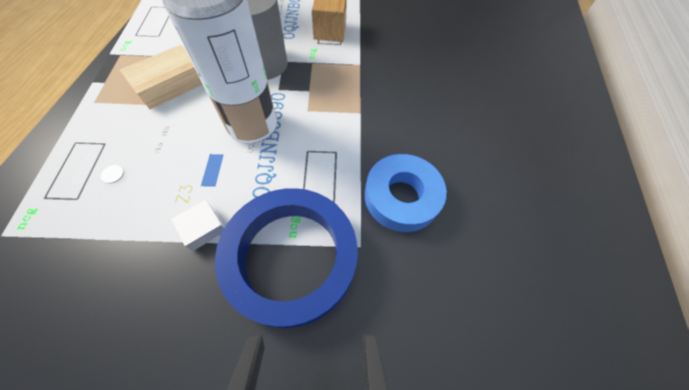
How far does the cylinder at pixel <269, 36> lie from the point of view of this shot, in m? roughly 0.299 metres
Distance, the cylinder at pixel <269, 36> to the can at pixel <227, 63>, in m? roughly 0.111 metres
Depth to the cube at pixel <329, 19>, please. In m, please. roughly 0.351 metres
